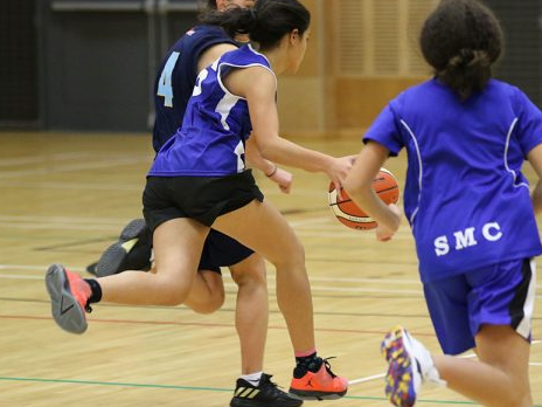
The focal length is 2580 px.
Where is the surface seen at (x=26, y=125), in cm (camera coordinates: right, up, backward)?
(-327, 104, -3447)

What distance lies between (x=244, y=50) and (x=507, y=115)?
7.56 ft

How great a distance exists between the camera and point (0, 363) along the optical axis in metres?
11.3

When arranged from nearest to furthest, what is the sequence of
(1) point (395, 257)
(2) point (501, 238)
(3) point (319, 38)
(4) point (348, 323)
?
(2) point (501, 238), (4) point (348, 323), (1) point (395, 257), (3) point (319, 38)

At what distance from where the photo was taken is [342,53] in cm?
3091

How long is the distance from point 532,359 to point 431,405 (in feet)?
4.81

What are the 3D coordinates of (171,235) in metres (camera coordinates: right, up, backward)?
(-0.35, -0.11, -9.14)

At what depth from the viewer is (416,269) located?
15776 mm

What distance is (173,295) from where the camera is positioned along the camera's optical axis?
29.4 feet

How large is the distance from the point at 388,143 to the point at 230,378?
3.74m

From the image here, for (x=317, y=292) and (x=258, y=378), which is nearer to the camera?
(x=258, y=378)

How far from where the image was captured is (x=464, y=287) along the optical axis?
23.4 ft

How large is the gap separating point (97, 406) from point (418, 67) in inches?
807

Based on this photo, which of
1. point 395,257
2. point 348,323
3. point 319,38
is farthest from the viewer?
point 319,38

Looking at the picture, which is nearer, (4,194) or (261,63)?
(261,63)

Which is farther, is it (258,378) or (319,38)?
(319,38)

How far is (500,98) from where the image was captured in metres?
7.13

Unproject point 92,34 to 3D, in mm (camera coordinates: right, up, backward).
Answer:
(-2298, 2177, -33288)

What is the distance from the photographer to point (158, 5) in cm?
3222

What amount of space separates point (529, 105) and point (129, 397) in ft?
11.2

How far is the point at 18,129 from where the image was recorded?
113 ft

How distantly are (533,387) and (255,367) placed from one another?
44.5 inches

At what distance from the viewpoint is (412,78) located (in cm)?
3013
